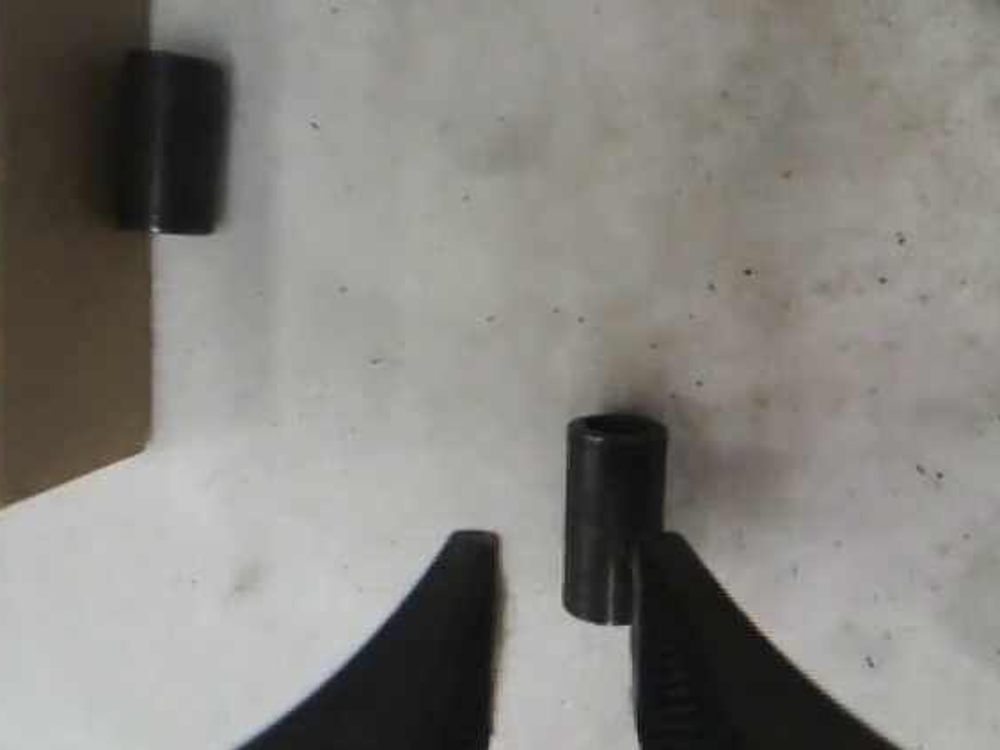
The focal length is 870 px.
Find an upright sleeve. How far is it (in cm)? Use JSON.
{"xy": [615, 518], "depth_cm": 15.3}
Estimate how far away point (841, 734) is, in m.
0.071
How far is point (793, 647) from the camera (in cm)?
16.3
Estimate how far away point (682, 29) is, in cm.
15.5
